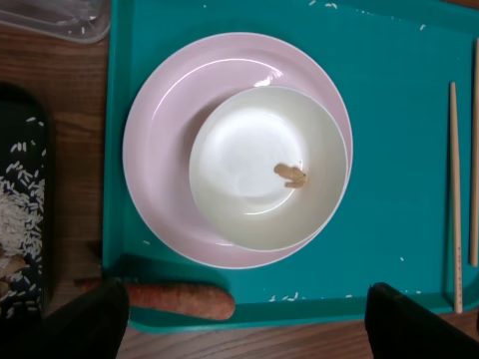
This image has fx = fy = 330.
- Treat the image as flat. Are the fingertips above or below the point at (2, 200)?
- In the image, the fingertips are below the point at (2, 200).
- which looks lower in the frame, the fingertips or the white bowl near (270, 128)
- In the frame, the fingertips appear lower than the white bowl near (270, 128).
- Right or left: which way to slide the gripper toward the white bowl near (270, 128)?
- For the white bowl near (270, 128), it's right.
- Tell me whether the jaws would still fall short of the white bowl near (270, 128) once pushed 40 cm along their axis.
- No
